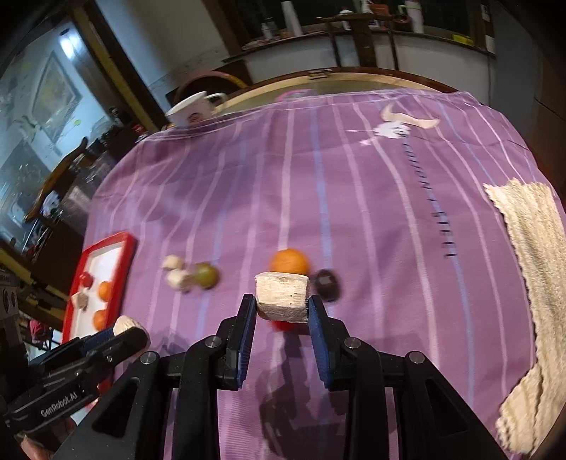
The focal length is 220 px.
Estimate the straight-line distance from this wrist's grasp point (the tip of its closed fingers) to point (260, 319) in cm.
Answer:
7.0

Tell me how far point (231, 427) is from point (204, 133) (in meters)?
0.52

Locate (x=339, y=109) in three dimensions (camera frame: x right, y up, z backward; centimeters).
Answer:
(11.1, 25.0, -34.1)

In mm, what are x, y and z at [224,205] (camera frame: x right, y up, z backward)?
(-73, 50, -279)

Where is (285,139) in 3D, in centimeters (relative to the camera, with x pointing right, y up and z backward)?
(0.9, 17.0, -32.7)

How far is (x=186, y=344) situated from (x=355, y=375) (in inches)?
7.54

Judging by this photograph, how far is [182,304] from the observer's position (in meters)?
0.22

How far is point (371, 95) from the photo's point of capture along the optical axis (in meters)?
0.34

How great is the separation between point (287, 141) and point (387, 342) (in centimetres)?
31.1

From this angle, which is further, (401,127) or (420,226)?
(401,127)

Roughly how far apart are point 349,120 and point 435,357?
14.07 inches

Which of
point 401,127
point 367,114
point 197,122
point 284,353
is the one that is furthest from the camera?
point 197,122

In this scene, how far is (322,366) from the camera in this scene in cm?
7.4

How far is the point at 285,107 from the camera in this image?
0.38 m

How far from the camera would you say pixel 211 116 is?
41.8 cm

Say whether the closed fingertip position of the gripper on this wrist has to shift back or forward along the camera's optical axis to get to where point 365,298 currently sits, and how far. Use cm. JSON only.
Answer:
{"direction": "forward", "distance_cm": 3.9}

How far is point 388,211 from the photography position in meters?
0.20

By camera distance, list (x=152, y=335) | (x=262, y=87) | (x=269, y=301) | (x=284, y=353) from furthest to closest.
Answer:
(x=262, y=87) → (x=152, y=335) → (x=284, y=353) → (x=269, y=301)

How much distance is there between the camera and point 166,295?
0.24 meters

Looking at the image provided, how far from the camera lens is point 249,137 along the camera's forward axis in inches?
13.59

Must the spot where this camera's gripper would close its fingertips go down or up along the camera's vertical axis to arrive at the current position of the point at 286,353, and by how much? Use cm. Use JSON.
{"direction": "down", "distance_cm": 5.5}

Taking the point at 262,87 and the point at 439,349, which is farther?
the point at 262,87

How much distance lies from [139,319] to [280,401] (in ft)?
0.67

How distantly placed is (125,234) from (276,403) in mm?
328

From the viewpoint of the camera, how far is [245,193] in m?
0.28

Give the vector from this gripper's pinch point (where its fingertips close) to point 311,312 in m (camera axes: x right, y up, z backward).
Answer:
(0.015, 0.002, 0.024)

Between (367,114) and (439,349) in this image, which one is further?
(367,114)
